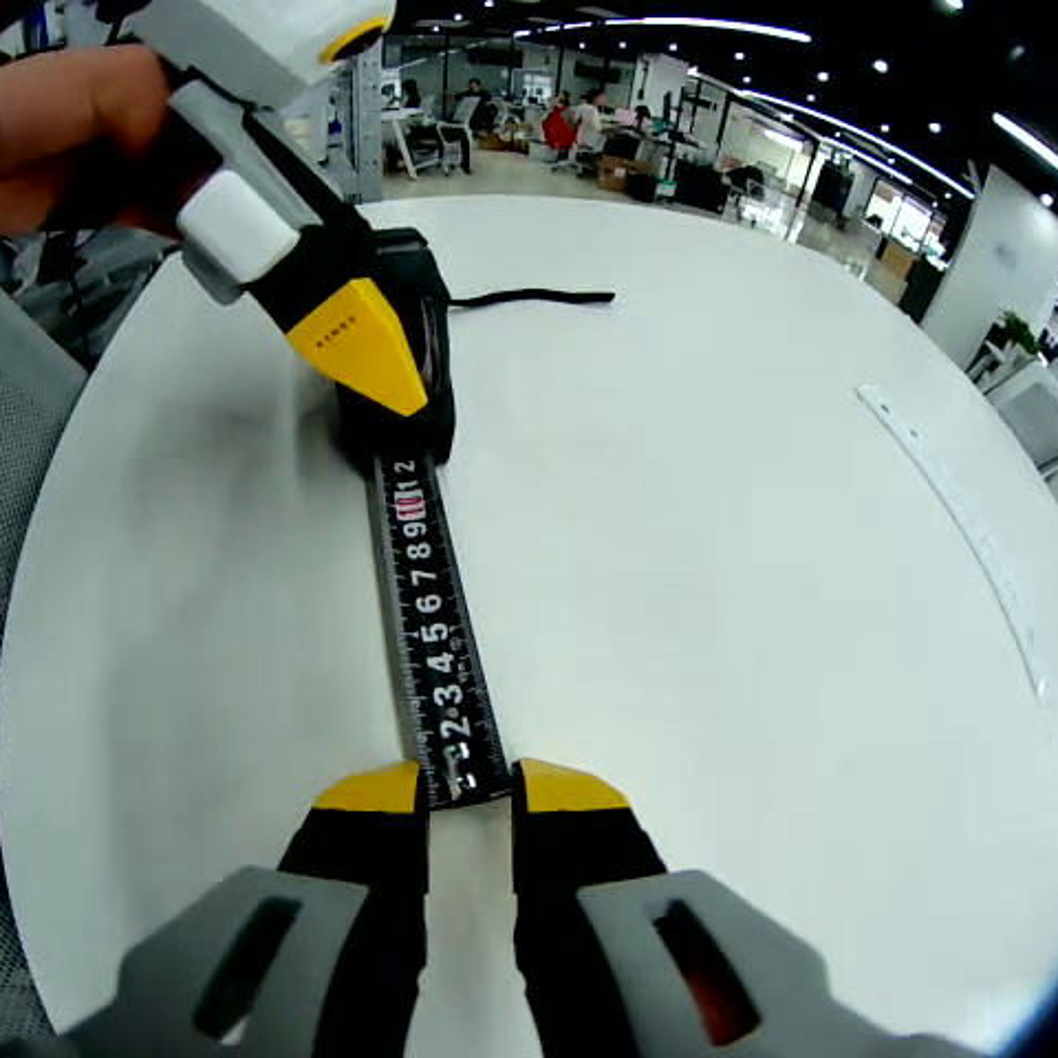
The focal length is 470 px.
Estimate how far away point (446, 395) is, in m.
0.169
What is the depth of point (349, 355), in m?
0.127
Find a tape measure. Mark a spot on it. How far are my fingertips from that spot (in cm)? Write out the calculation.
Where the fingertips would meet: pixel (491, 757), depth ≈ 12.5 cm
Tape measure: pixel (452, 728), depth ≈ 11.6 cm
Ahead = object depth - fingertip depth = 11.6 - 12.5 = -0.9 cm
Right of the fingertips ≈ -1.1 cm
Down from the fingertips ≈ -1.3 cm
Straight-line distance = sqrt(ahead^2 + right^2 + down^2) = sqrt((-0.9)^2 + (-1.1)^2 + (-1.3)^2) = 1.9 cm
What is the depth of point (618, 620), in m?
0.156
